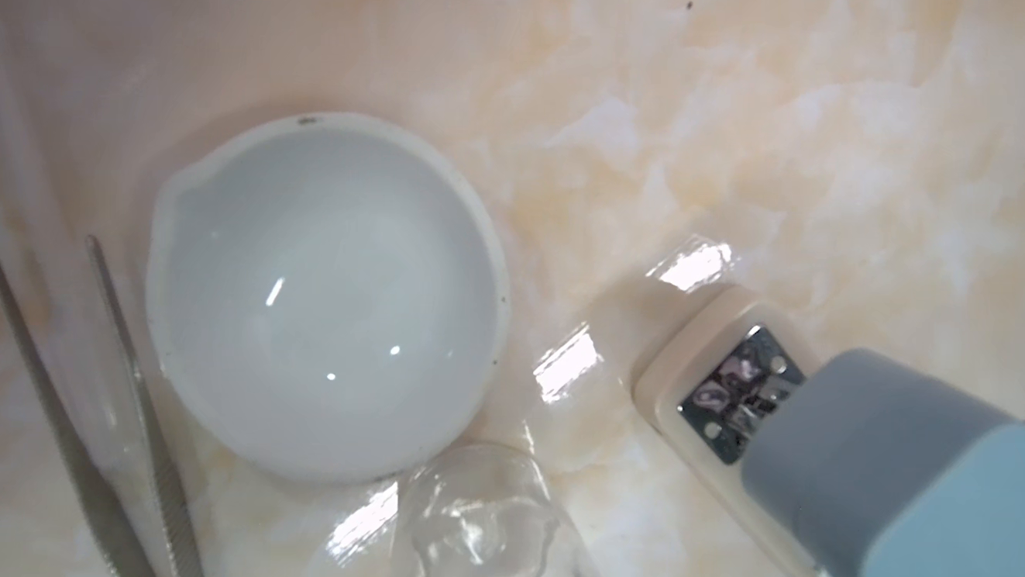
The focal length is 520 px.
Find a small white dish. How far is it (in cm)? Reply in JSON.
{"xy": [330, 299], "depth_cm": 10.7}
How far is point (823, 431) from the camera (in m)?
0.085
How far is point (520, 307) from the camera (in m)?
0.125
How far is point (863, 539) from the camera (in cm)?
7.3
